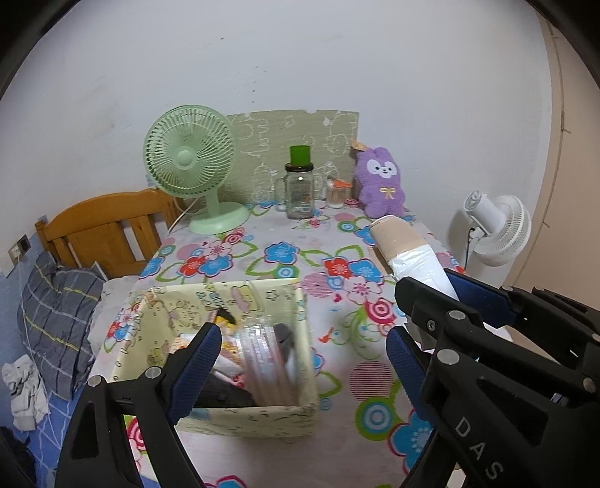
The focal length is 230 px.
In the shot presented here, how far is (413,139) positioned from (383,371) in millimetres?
687

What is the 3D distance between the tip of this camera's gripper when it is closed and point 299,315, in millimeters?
90

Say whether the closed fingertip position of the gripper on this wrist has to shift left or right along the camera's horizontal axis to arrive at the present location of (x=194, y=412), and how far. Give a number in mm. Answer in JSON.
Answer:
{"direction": "left", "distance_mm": 82}

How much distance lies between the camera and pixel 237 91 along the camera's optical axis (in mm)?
496

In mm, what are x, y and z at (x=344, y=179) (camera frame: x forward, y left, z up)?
(684, -133, 262)

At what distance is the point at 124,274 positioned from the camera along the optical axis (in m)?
0.776

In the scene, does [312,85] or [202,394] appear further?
[312,85]

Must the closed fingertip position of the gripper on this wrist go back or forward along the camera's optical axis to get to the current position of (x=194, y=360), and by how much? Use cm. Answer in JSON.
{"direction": "back", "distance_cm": 4.9}

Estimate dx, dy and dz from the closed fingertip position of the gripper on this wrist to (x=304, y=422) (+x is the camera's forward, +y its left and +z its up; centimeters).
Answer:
(2.5, -0.2, -9.5)

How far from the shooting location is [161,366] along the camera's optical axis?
224 millimetres

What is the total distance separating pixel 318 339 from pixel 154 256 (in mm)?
436

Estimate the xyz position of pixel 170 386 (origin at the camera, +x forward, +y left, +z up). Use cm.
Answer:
(6.4, 4.7, -4.4)

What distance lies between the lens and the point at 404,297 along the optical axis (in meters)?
0.112

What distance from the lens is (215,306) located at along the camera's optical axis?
26.5cm

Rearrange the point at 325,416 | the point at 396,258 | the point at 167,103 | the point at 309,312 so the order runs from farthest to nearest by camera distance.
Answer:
1. the point at 167,103
2. the point at 309,312
3. the point at 325,416
4. the point at 396,258

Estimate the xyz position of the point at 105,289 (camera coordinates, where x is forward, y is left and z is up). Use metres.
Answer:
(0.530, 0.624, -0.084)

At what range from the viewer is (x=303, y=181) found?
541mm

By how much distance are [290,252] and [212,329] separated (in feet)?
1.228

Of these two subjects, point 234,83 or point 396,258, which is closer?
point 396,258

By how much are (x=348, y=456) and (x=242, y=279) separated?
0.332 meters

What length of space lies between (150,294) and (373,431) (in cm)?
30.8

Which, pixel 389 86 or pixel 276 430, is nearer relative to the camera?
pixel 276 430

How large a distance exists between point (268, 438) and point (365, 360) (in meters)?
0.156

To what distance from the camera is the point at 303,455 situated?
17.9 cm

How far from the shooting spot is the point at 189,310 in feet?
0.871

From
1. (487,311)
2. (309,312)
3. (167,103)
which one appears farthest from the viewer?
(167,103)

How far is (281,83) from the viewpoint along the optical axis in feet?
1.620
